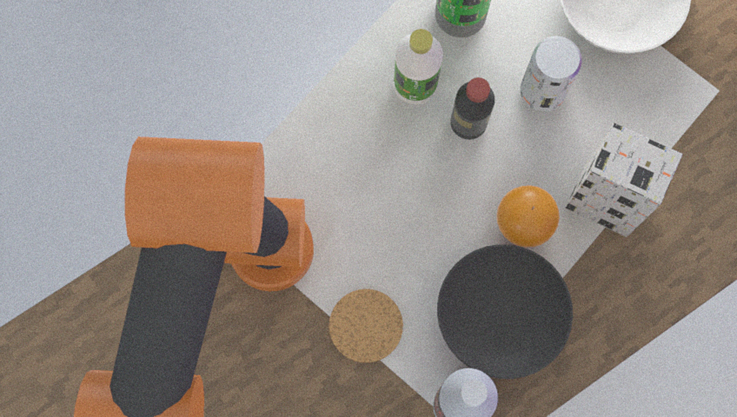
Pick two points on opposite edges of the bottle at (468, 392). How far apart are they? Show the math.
Physical size ~ 7.2 cm
Endpoints: (436, 392), (496, 392)
Size in pixels = 496 - 436 = 60 px
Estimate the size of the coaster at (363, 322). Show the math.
Physical size ~ 9.8 cm
Endpoints: (340, 299), (392, 351)
Size in pixels = sqrt((392 - 340)**2 + (351 - 299)**2) = 74 px
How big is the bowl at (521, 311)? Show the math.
Physical size ~ 17.8 cm
Endpoints: (437, 311), (572, 311)
Size in pixels = 572 - 437 = 135 px
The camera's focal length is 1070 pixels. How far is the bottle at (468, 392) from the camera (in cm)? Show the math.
Distance from the camera = focal length * physical size / size in pixels = 1070 * 7.2 / 60 = 128.4 cm
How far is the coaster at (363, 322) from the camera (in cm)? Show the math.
Distance from the camera = focal length * physical size / size in pixels = 1070 * 9.8 / 74 = 141.7 cm
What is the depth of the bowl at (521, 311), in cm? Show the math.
Distance from the camera = focal length * physical size / size in pixels = 1070 * 17.8 / 135 = 141.1 cm
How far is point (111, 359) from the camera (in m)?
1.438
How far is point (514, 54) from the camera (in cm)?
155.1
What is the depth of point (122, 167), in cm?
247.1
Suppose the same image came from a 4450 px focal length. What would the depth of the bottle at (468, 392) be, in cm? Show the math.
Distance from the camera = focal length * physical size / size in pixels = 4450 * 7.2 / 60 = 534.0 cm
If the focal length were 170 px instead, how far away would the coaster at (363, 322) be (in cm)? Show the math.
Distance from the camera = focal length * physical size / size in pixels = 170 * 9.8 / 74 = 22.5 cm
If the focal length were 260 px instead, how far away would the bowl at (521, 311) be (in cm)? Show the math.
Distance from the camera = focal length * physical size / size in pixels = 260 * 17.8 / 135 = 34.3 cm
